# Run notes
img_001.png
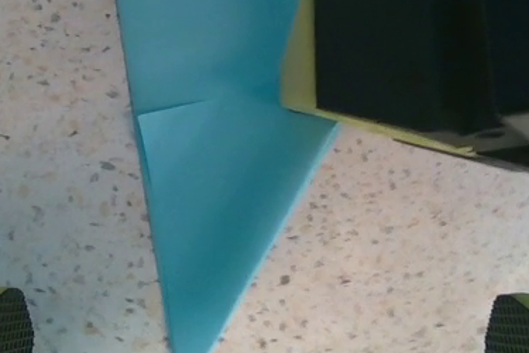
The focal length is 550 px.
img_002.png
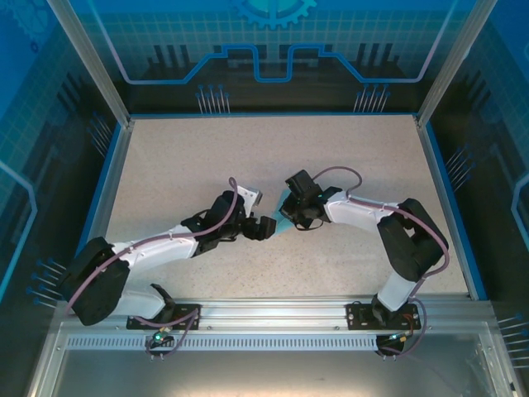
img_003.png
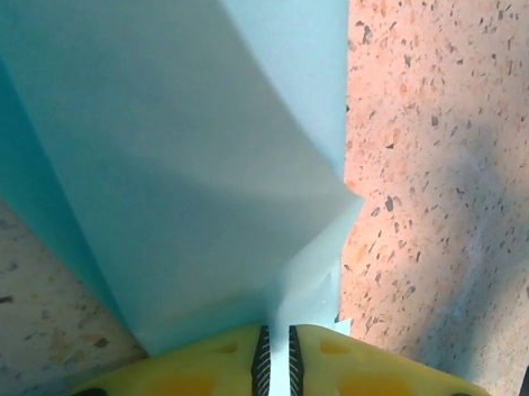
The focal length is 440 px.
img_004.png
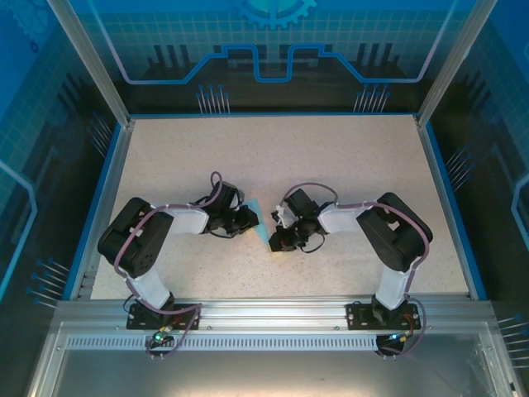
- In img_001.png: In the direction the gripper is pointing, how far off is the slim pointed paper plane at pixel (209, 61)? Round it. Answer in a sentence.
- Ignoring sideways offset, the slim pointed paper plane at pixel (209, 61) is ahead of the fingertips along the approach axis by 13 cm.
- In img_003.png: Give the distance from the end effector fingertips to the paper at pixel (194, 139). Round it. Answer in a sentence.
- The gap from the gripper tips to the paper at pixel (194, 139) is around 5 cm.
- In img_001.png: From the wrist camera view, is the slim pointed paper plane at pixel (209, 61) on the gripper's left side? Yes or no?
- yes
